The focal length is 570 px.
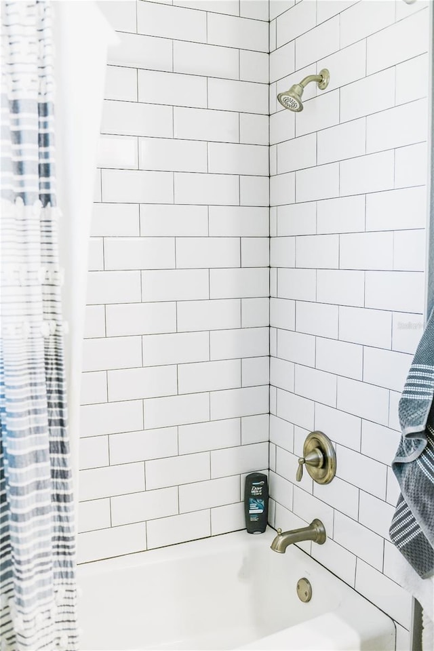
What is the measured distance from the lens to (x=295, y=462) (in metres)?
1.87

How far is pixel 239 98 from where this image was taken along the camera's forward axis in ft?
6.14

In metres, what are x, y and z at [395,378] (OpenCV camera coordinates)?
(0.44, 0.13, 1.41)

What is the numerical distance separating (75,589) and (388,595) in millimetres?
809

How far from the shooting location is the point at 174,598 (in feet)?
6.08

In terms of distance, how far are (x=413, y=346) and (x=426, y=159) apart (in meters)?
0.43

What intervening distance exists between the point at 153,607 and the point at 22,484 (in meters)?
1.00

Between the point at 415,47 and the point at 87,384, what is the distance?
1.25 metres

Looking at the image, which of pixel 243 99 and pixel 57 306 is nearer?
pixel 57 306

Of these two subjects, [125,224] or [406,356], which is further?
[125,224]

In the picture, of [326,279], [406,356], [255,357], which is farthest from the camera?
[255,357]

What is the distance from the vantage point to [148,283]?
1.79 metres

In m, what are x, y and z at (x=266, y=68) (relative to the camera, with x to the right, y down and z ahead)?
(0.17, -0.86, 1.91)

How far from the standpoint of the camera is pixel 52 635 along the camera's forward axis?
1.11 metres

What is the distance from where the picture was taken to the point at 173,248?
1.82 m

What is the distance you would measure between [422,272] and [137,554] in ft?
4.08

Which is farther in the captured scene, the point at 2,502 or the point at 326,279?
the point at 326,279

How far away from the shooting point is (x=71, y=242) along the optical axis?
3.59ft

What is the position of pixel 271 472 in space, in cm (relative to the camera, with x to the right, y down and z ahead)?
(19, 52, 202)

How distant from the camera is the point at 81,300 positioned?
1101mm

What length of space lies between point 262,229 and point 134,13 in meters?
0.76

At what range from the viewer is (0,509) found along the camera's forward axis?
109 centimetres

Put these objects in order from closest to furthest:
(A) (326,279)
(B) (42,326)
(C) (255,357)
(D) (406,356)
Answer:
(B) (42,326), (D) (406,356), (A) (326,279), (C) (255,357)
